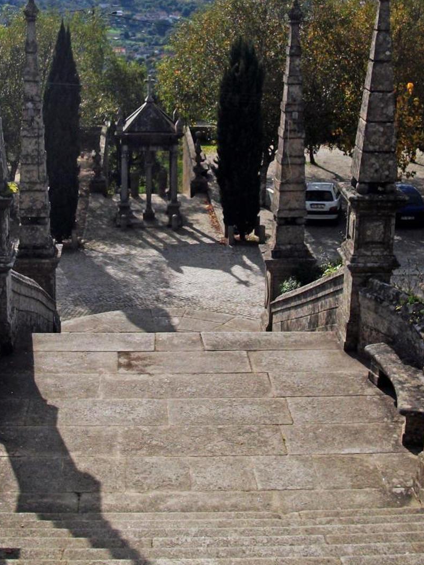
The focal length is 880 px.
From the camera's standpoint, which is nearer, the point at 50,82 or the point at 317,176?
the point at 50,82

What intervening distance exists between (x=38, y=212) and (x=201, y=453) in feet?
18.6

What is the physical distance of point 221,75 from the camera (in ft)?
98.1

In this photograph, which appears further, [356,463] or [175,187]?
[175,187]

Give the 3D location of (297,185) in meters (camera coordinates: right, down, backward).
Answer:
(1.37, -1.57, -14.21)

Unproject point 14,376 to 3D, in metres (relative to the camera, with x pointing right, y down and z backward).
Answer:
(-2.47, 1.17, -11.04)

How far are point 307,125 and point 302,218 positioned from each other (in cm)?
1467

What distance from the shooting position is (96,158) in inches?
1430

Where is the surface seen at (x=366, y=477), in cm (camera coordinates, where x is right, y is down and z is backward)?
(150, 188, -903)

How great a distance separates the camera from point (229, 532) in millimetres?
7446

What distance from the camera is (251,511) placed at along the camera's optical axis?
8303 millimetres

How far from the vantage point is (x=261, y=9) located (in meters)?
30.6

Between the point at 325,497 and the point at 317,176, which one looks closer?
the point at 325,497

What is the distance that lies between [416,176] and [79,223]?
15613 millimetres

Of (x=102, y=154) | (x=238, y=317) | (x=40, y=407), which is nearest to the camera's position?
(x=40, y=407)

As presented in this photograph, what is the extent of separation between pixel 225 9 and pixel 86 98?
28.4ft

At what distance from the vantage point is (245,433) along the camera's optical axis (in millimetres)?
9920

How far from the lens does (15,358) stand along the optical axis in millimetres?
11611

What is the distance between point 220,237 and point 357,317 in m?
17.4

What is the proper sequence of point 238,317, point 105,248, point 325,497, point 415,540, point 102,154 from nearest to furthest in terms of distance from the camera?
1. point 415,540
2. point 325,497
3. point 238,317
4. point 105,248
5. point 102,154

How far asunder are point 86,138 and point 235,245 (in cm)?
1346

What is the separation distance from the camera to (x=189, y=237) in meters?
28.9

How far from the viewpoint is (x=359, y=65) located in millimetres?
28718
